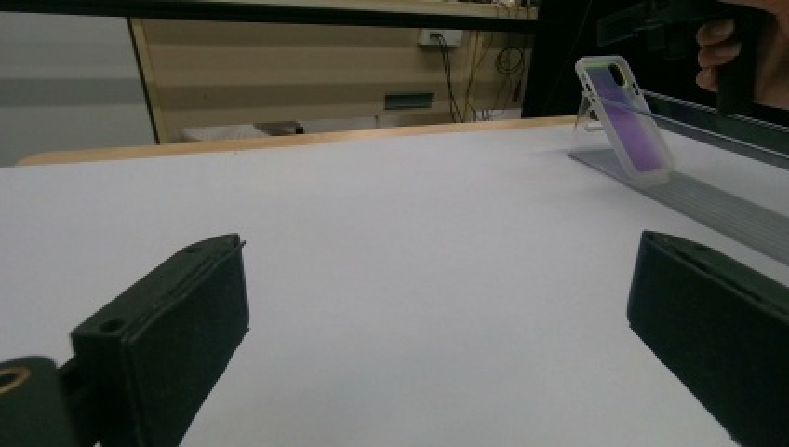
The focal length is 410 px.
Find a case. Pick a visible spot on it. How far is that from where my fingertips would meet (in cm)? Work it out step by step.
Where the fingertips would meet: at (429, 250), depth ≈ 11.4 cm
Case: at (626, 116), depth ≈ 43.2 cm
Ahead = object depth − fingertip depth = 43.2 − 11.4 = 31.8 cm
Right of the fingertips ≈ 23.9 cm
Down from the fingertips ≈ -12.3 cm
Total distance = √(ahead² + right² + down²) = √(31.8² + 23.9² + (-12.3)²) = 41.6 cm
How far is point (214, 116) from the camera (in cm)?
136.6
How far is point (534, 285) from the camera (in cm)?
25.4
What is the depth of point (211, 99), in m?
1.334
